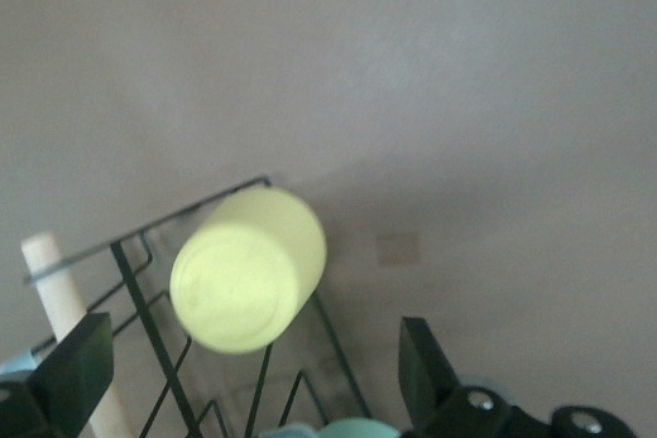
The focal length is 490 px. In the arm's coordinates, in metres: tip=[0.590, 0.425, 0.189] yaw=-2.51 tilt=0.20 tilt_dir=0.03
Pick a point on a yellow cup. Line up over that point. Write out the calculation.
Yellow cup: at (248, 269)
Where the gripper would land: (280, 294)
Error right in the picture ≈ -0.013 m
Error up in the picture ≈ 0.009 m
Picture right, in the arm's axes = (cos(yaw), sin(yaw)) = (cos(-2.51), sin(-2.51)) = (-0.807, -0.590)
Picture up, in the arm's axes = (-sin(yaw), cos(yaw)) = (0.590, -0.807)
Move = error right · picture right + error up · picture up = -0.013 · (-0.807, -0.590) + 0.009 · (0.590, -0.807) = (0.016, 0.000) m
Goal = tip + move = (0.590, 0.425) + (0.016, 0.000) = (0.606, 0.425) m
Distance to move = √(0.016² + 0.000²) = 0.016 m
Already lined up (within 0.02 m)? 0.016 < 0.02, so yes
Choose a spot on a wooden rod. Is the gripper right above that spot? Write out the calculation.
Wooden rod: at (62, 297)
Where the gripper would land: (280, 294)
Error right in the picture ≈ -0.082 m
Error up in the picture ≈ 0.003 m
Picture right, in the arm's axes = (cos(yaw), sin(yaw)) = (cos(-2.51), sin(-2.51)) = (-0.807, -0.590)
Picture up, in the arm's axes = (-sin(yaw), cos(yaw)) = (0.590, -0.807)
Move = error right · picture right + error up · picture up = -0.082 · (-0.807, -0.590) + 0.003 · (0.590, -0.807) = (0.068, 0.046) m
Goal = tip + move = (0.590, 0.425) + (0.068, 0.046) = (0.658, 0.471) m
Distance to move = √(0.068² + 0.046²) = 0.082 m
Lined up (within 0.02 m)? 0.082 ≥ 0.02, so no
